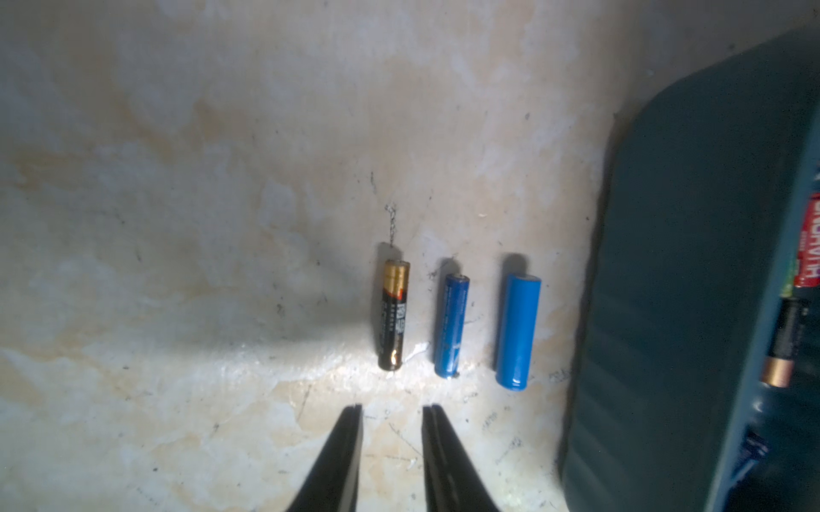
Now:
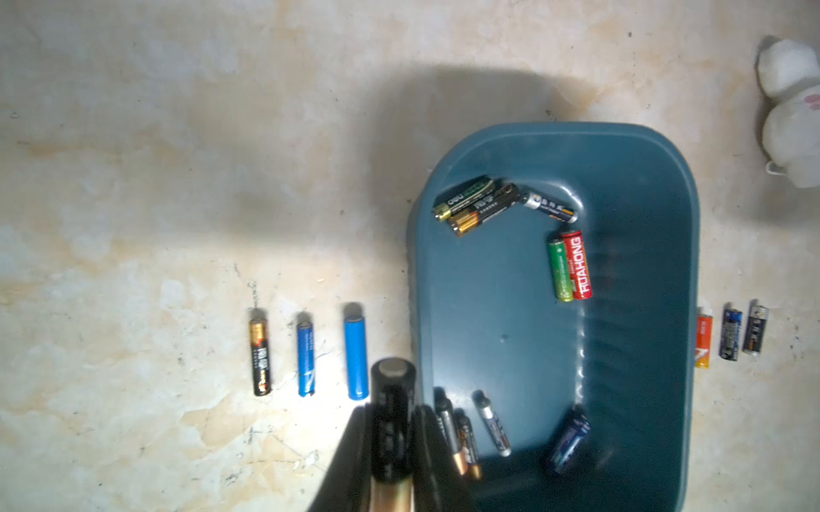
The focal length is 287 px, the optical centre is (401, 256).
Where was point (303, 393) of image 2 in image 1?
[444, 373]
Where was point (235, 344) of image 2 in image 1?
[357, 293]
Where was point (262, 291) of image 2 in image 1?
[402, 220]
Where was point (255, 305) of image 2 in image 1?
[391, 240]
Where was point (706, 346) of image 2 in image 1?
out of view
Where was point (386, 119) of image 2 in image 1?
out of view
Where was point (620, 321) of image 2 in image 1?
out of view
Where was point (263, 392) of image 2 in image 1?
[394, 365]
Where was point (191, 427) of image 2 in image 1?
[284, 403]
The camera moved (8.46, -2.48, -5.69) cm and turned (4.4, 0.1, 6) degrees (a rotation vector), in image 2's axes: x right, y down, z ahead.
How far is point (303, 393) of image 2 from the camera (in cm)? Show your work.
In image 1: (444, 373)
Lens distortion: small, but non-square pixels can throw off triangulation
Depth by eye ≈ 17.7 cm
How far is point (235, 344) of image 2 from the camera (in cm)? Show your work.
In image 1: (357, 293)
Lens distortion: small
Without the rotation = (357, 293) rotated by (-4.4, -0.1, -6) degrees = (361, 320)
Disparity in x = 361 - 235 = 126 px
Pixels from centre = 361 - 401 = -40 px
Depth = (focal length × move right - pixels from centre × move ahead) / disparity = (287 × 8.46 - (-40) × (-5.69)) / 126 = (2428.02 - 227.6) / 126 = 2200.42 / 126 = 17.5 cm
